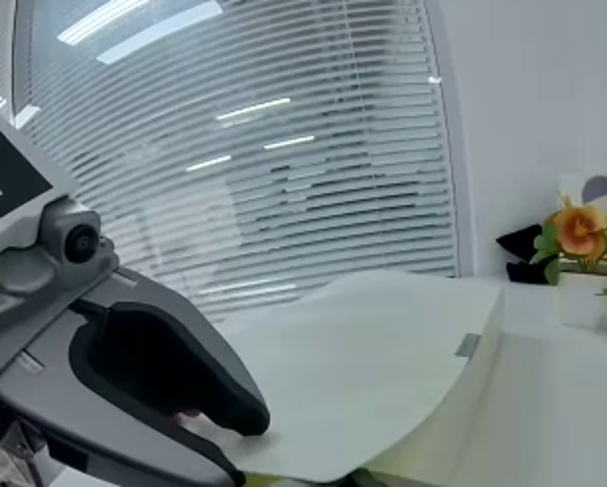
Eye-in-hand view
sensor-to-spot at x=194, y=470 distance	85 millimeters
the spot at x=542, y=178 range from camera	497 millimeters
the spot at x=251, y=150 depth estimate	639 millimeters
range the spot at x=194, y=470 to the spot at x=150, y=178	707 millimeters
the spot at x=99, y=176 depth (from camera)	698 millimeters
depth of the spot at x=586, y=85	449 millimeters
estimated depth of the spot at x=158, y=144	668 millimeters
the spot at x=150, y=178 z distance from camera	679 millimeters
